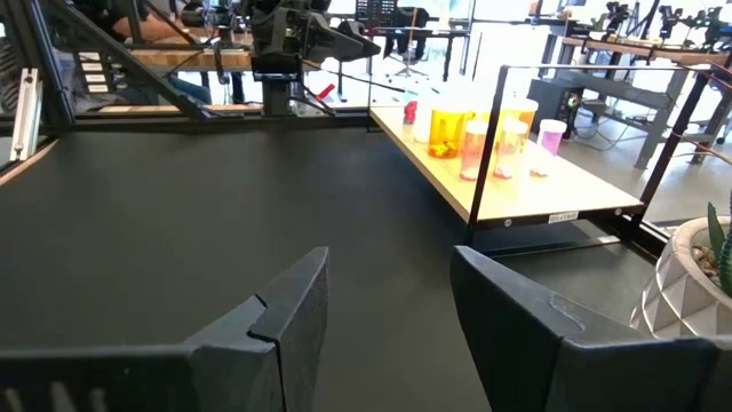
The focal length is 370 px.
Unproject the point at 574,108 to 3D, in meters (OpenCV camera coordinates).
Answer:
(1.829, -0.844, 3.196)

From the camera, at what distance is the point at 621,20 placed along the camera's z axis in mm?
3167

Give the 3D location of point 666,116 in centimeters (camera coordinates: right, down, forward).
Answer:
(222.3, -65.6, 269.6)

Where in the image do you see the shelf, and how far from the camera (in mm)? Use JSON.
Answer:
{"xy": [538, 195], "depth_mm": 385}

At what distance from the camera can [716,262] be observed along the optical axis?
0.181 metres

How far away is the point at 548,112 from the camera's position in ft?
10.723

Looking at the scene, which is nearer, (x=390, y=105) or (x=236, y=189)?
(x=236, y=189)

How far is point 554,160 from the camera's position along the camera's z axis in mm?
468

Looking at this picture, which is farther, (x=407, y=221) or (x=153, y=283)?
(x=407, y=221)

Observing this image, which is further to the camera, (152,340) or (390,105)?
(390,105)

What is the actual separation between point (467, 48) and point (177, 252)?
356.0cm

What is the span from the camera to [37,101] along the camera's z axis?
1.797 feet

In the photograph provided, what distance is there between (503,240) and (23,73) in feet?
2.354

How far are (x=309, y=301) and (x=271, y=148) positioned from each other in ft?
1.876

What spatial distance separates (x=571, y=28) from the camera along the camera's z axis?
138.20 inches

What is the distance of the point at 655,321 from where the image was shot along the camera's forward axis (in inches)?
6.54

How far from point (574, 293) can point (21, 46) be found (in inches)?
31.25

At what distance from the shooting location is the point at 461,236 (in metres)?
0.399
